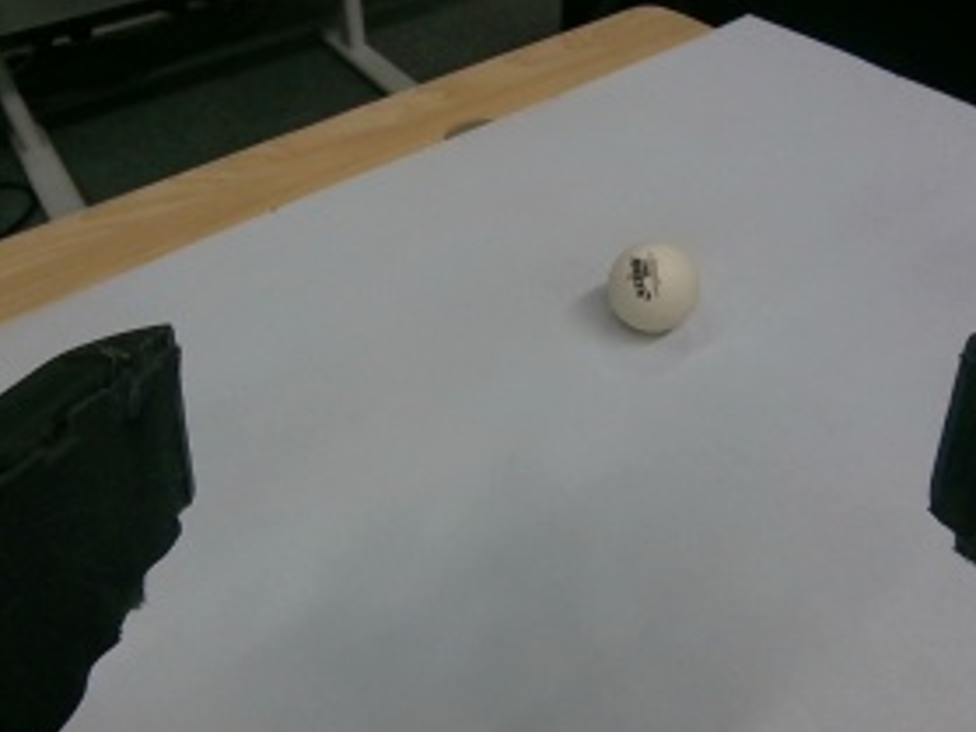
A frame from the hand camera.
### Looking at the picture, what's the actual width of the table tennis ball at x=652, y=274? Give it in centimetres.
The table tennis ball at x=652, y=274 is approximately 3.9 cm in width.

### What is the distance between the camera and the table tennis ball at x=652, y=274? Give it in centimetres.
Along the camera's viewing axis, the table tennis ball at x=652, y=274 is 32.0 cm out.

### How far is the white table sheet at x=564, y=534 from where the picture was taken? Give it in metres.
The camera sees the white table sheet at x=564, y=534 at a depth of 0.275 m.

